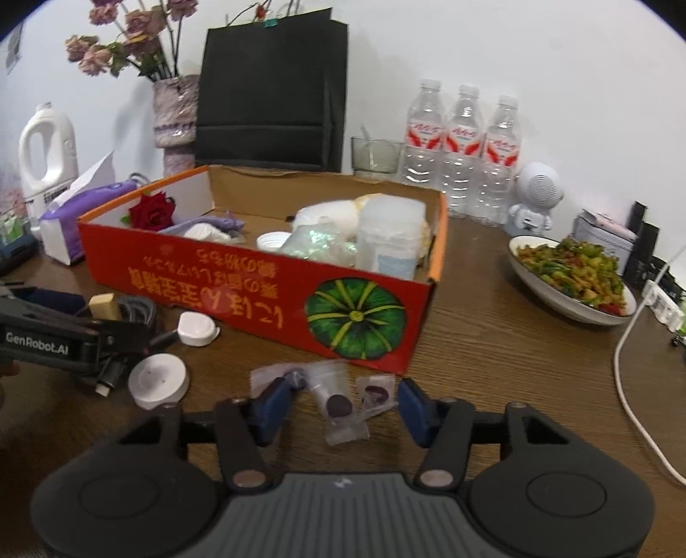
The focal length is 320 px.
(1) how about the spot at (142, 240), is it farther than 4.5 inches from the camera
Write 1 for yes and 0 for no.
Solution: 1
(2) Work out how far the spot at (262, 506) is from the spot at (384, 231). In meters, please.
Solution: Approx. 0.181 meters.
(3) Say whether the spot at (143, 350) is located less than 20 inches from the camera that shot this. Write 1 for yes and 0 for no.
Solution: 1
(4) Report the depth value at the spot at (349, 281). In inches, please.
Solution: Approx. 6.6 inches.
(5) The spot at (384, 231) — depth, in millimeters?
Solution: Approx. 202 millimeters.
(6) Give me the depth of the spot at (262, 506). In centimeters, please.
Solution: Approx. 4.7 centimeters.
